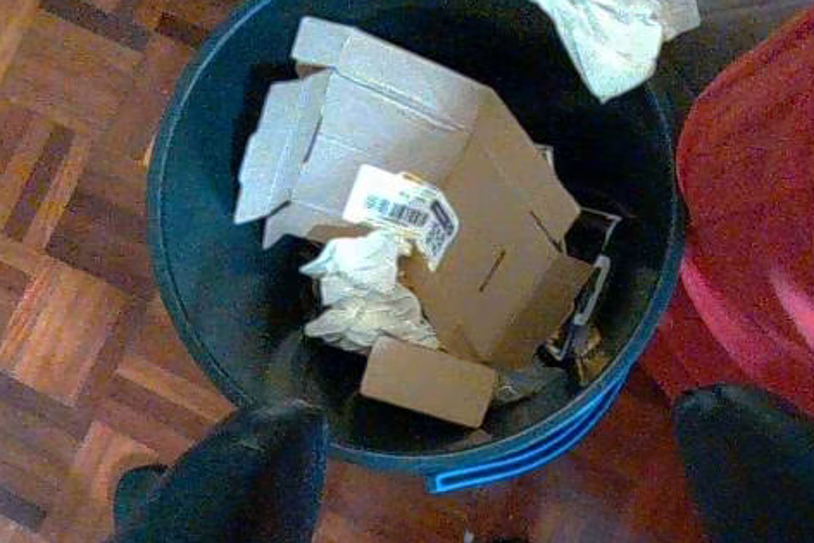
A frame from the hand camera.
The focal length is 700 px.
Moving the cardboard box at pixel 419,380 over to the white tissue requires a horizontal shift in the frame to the right.
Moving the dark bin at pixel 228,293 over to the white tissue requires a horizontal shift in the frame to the right.
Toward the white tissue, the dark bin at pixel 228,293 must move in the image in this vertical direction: up.
